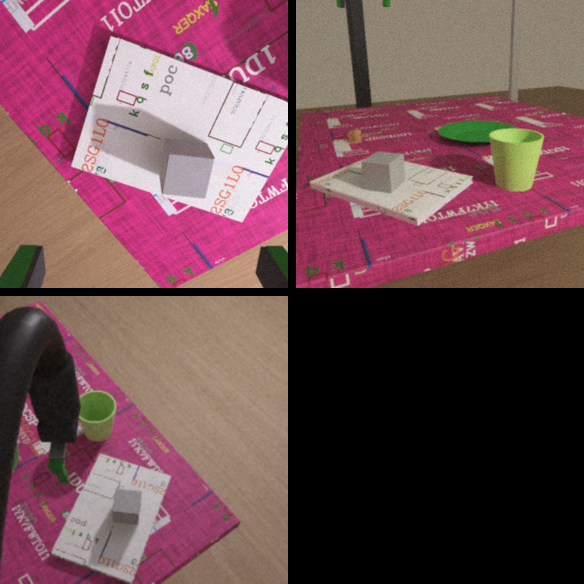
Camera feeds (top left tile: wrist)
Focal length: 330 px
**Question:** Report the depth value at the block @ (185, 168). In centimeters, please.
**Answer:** 36.3 cm.

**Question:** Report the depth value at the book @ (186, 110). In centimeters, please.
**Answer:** 39.3 cm.

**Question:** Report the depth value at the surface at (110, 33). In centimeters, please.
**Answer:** 37.5 cm.

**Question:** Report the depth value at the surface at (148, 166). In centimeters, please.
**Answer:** 41.6 cm.

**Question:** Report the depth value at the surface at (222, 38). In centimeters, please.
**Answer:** 37.9 cm.

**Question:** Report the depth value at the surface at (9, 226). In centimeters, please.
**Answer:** 116.0 cm.

